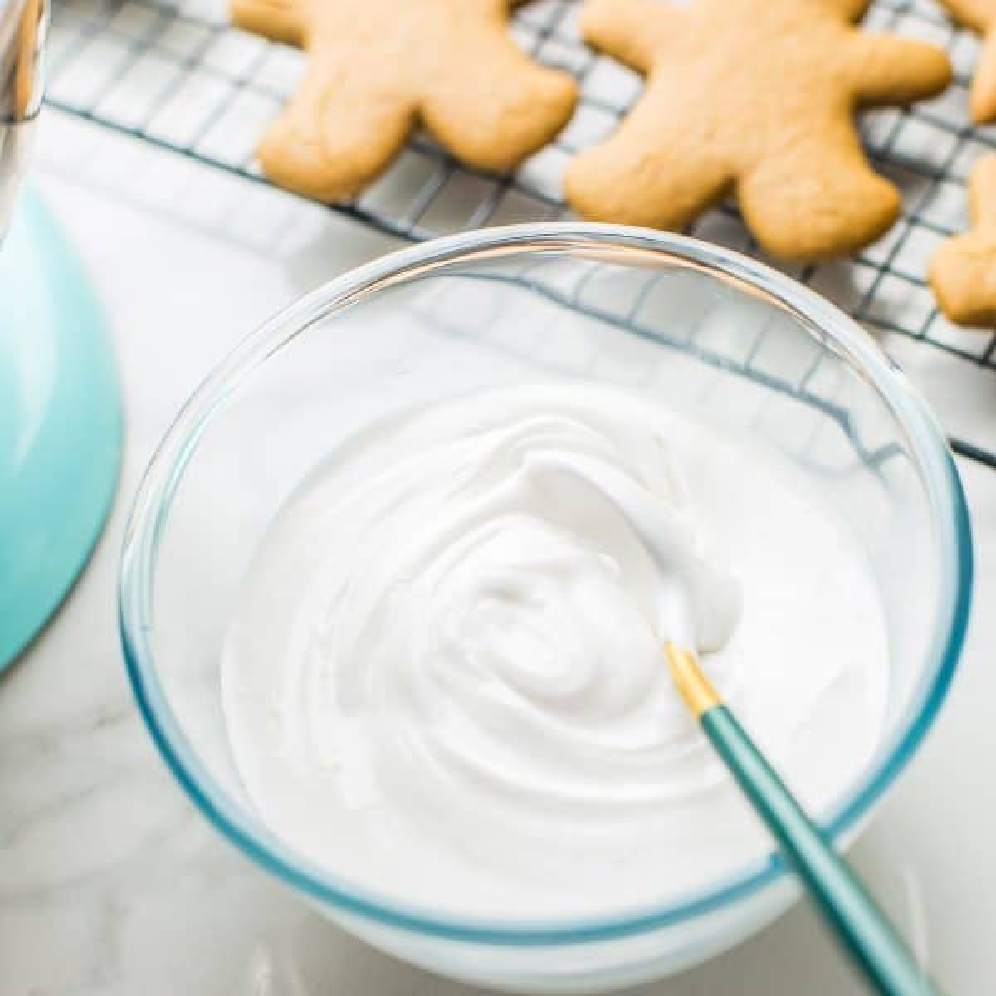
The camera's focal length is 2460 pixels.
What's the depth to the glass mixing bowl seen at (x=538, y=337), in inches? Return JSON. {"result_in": 20.7}
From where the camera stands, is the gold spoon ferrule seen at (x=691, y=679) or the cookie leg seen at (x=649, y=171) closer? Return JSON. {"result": "gold spoon ferrule"}
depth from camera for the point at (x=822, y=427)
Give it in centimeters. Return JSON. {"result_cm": 49.7}
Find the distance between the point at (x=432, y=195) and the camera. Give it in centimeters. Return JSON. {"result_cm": 56.1}
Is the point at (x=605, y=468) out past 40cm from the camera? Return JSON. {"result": true}
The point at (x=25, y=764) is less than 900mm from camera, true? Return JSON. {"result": true}
